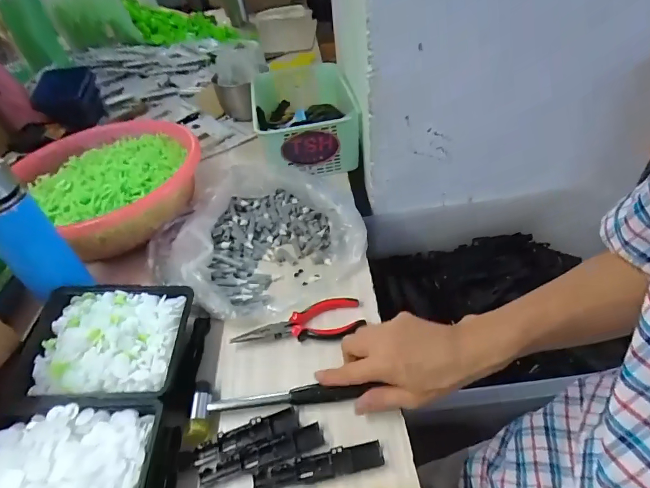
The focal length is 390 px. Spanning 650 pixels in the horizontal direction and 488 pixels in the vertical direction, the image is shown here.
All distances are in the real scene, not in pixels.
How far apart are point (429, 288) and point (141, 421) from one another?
509 millimetres

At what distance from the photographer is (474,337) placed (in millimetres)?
358

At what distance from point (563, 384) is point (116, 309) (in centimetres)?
53.6

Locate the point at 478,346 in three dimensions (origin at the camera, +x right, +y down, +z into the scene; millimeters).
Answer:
(139, 93, 355)

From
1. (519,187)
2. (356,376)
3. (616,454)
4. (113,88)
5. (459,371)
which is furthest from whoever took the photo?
(113,88)

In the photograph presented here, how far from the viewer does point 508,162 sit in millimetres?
711

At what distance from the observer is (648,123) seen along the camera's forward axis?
2.254ft

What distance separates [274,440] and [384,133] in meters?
0.470

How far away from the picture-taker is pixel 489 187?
0.731 meters

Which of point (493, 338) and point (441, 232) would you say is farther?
point (441, 232)

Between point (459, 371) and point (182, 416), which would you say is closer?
point (459, 371)

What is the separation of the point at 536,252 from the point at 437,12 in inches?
17.67

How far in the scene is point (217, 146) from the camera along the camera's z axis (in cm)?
87.5

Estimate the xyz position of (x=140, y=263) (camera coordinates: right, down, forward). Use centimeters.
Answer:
(-29.4, 3.1, 62.4)

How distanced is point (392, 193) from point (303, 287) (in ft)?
0.903

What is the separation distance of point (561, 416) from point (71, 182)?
73.4cm

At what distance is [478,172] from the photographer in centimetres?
71.0

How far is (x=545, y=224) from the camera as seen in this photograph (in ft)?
2.493

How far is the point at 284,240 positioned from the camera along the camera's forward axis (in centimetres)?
60.2

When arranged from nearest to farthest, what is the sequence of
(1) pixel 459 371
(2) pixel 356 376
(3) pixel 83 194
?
1. (1) pixel 459 371
2. (2) pixel 356 376
3. (3) pixel 83 194

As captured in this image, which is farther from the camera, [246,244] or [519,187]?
[519,187]

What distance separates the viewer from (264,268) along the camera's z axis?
0.563 m

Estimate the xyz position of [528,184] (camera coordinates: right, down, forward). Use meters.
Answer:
(0.383, -0.112, 0.736)
